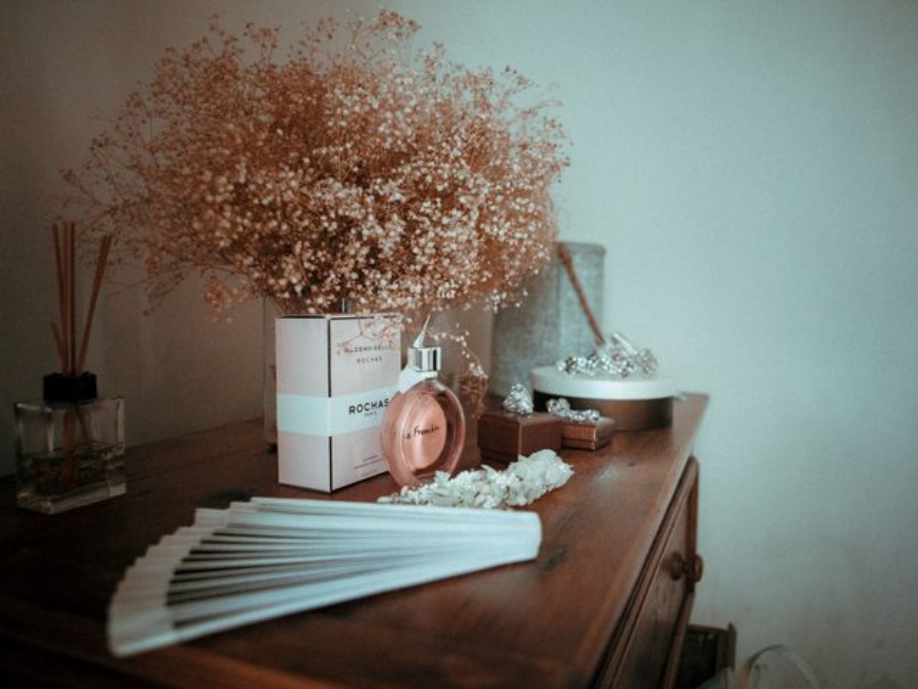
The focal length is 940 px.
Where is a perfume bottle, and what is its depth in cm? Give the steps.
Pixel: (422, 419)
Opposite edges: (419, 483), (428, 316)
Size in pixels = √((428 − 419)² + (483 − 316)²) = 167 px
Real size ≈ 13.4 cm
Depth = focal length × real size / size in pixels = 940 × 13.4 / 167 = 75.4 cm
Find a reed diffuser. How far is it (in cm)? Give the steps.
Pixel: (69, 406)
Opposite edges: (63, 510), (72, 223)
Size in pixels = √((72 − 63)² + (510 − 223)²) = 287 px
Real size ≈ 21.4 cm
Depth = focal length × real size / size in pixels = 940 × 21.4 / 287 = 70.1 cm
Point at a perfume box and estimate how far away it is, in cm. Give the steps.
Pixel: (333, 396)
Opposite edges: (319, 490), (346, 315)
Size in pixels = √((346 − 319)² + (490 − 315)²) = 177 px
Real size ≈ 14.0 cm
Depth = focal length × real size / size in pixels = 940 × 14.0 / 177 = 74.4 cm
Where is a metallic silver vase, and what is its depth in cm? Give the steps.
Pixel: (547, 319)
Opposite edges: (491, 392), (604, 247)
Size in pixels = √((604 − 491)² + (392 − 247)²) = 184 px
Real size ≈ 22.6 cm
Depth = focal length × real size / size in pixels = 940 × 22.6 / 184 = 115.5 cm
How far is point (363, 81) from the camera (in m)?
0.782
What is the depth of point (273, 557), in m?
0.563
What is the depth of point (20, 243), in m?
0.921
